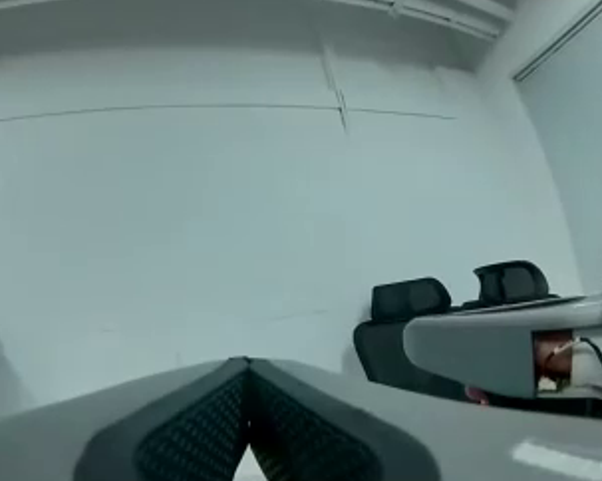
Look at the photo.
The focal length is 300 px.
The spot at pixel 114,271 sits 4 feet from the camera.
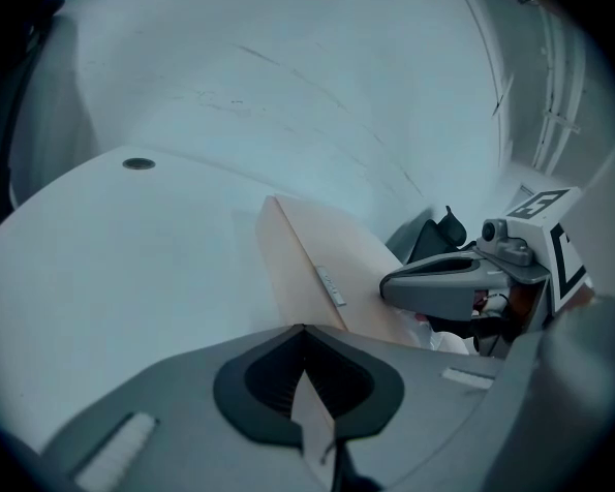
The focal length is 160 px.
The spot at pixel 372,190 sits 2 feet from the camera.
